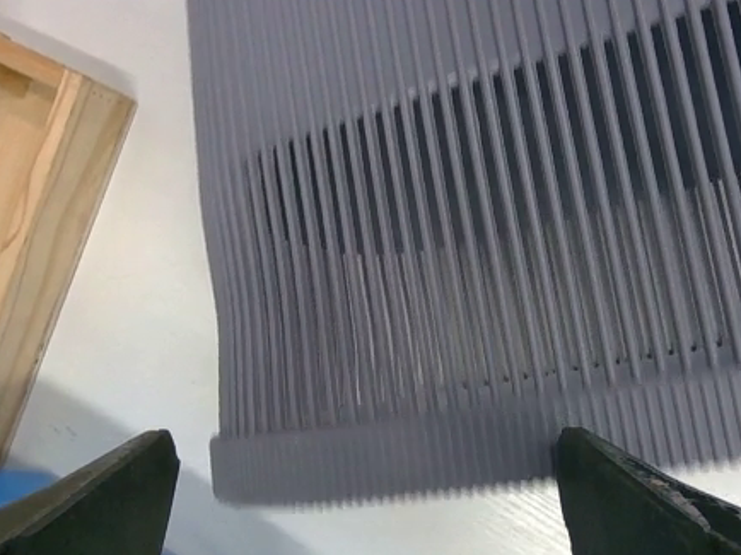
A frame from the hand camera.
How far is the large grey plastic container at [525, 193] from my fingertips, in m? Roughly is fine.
The fingertips are 0.07 m from the large grey plastic container at [525, 193].
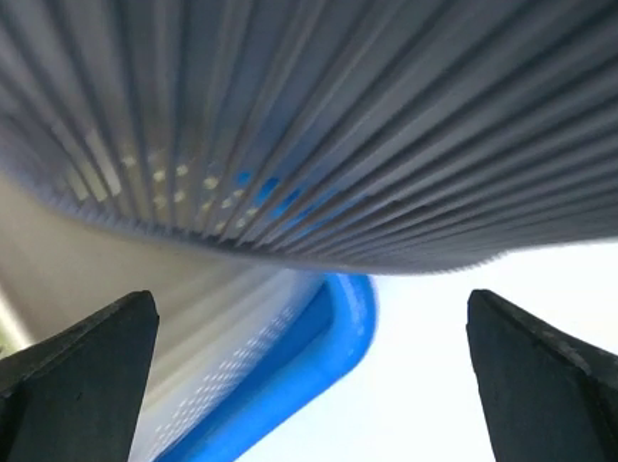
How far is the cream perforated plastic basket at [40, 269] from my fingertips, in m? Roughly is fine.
The fingertips are 0.08 m from the cream perforated plastic basket at [40, 269].
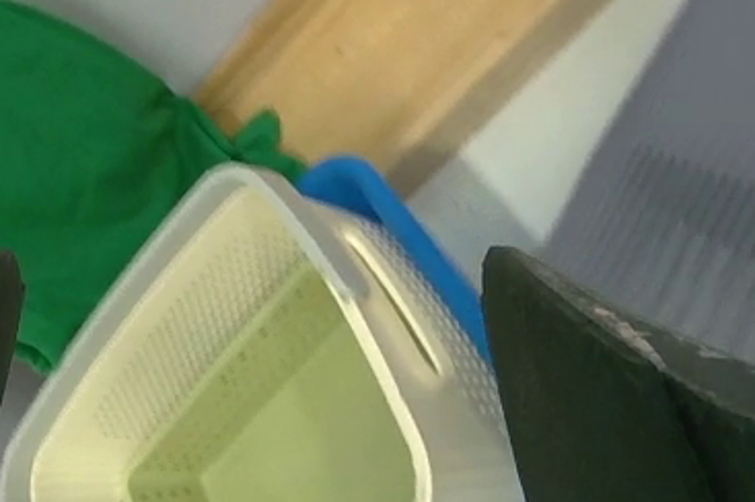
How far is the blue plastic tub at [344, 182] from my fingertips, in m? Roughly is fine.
The fingertips are 0.43 m from the blue plastic tub at [344, 182].
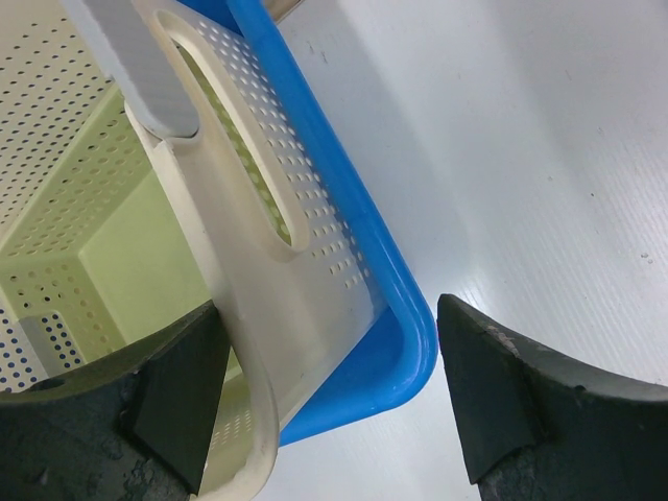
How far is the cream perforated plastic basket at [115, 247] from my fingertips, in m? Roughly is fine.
The fingertips are 0.37 m from the cream perforated plastic basket at [115, 247].
